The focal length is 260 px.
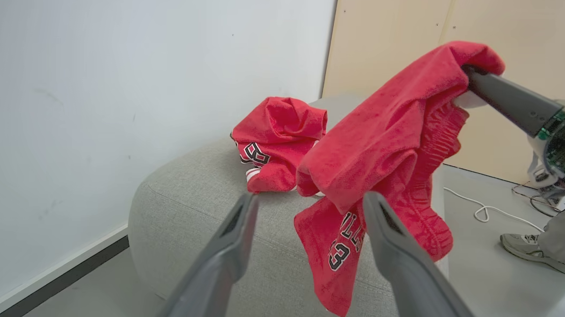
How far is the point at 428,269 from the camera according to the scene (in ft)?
0.211

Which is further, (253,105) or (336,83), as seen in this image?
(336,83)

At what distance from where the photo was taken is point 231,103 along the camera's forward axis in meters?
0.977

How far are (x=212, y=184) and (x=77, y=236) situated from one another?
42.5 centimetres

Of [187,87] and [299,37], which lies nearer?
[187,87]

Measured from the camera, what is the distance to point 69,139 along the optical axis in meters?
0.563

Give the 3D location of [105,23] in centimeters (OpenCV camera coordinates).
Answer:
(-35.7, -27.2, 56.4)

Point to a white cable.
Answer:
[479, 214]

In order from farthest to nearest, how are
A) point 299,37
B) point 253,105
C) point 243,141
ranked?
point 299,37
point 253,105
point 243,141

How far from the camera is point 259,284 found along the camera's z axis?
36.4 cm

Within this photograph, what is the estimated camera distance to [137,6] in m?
0.609

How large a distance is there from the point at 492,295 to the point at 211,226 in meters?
0.849

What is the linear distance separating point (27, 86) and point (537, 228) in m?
1.706

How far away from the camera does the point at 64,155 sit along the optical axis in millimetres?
561

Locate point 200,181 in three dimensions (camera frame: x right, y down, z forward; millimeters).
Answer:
(-141, 41, 463)

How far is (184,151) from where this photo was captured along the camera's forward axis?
851mm

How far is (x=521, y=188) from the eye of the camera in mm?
1338

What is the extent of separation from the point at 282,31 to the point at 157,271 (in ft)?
3.274
